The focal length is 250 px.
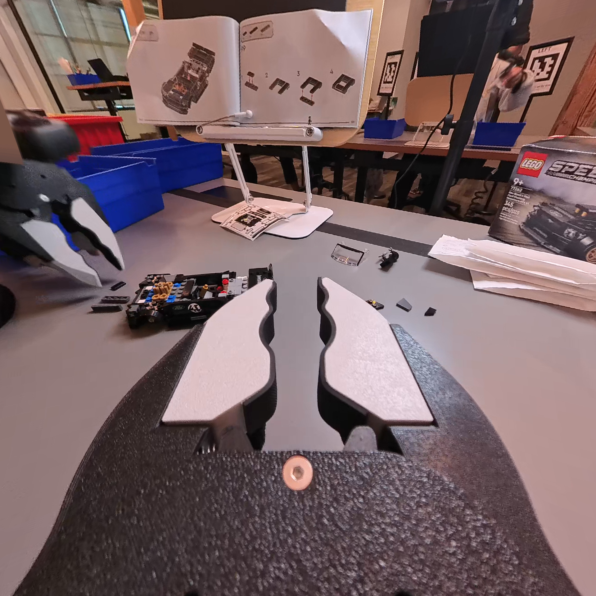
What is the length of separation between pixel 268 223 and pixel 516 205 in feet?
1.325

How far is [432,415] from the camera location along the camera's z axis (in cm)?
6.4

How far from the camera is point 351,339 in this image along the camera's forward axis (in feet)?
0.286

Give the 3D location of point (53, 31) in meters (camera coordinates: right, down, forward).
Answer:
(-3.996, -4.346, 4.083)

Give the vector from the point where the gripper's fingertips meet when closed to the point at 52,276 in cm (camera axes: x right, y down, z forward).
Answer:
(-35.3, -2.3, 21.6)

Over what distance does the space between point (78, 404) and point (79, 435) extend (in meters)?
0.030

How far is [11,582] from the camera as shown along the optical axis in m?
0.129

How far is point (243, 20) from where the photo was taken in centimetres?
35.1

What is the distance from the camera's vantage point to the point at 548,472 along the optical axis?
0.164 m

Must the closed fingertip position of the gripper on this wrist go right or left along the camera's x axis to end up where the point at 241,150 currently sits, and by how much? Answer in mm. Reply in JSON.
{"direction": "left", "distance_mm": 482}

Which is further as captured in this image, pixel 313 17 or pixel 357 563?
pixel 313 17

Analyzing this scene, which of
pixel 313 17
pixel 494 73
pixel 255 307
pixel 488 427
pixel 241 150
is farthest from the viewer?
pixel 241 150

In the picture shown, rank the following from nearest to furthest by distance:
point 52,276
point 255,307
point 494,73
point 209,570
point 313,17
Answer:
1. point 209,570
2. point 255,307
3. point 313,17
4. point 52,276
5. point 494,73

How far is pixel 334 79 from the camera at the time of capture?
34.4cm

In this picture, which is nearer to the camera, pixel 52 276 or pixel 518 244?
pixel 52 276

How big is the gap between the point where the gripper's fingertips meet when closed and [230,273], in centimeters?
18.9

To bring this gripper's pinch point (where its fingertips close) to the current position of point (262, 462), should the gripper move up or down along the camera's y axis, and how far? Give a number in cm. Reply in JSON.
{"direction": "down", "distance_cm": 4.2}

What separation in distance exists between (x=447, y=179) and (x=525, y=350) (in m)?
0.395

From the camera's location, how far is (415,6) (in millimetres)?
3267

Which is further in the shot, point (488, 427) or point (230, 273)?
point (230, 273)

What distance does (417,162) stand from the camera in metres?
1.455

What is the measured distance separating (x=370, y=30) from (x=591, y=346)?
0.443 m

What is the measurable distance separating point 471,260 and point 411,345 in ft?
1.033

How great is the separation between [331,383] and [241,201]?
609mm

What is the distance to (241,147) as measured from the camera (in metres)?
2.102

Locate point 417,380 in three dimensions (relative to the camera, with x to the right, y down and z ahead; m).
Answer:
(0.035, 0.024, 0.073)

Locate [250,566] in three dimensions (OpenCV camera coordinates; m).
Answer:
(-0.007, 0.042, 0.039)
